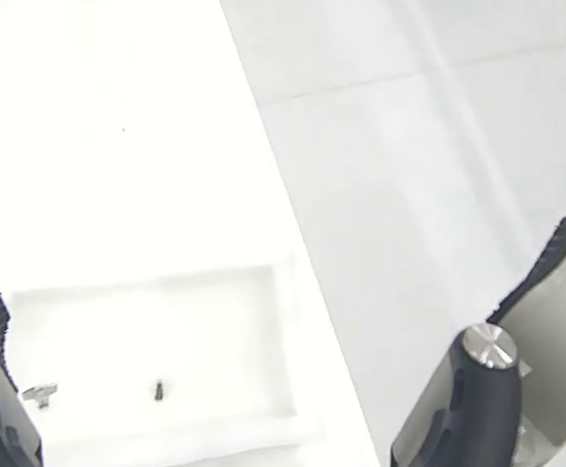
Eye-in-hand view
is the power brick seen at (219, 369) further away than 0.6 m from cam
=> Not visible.
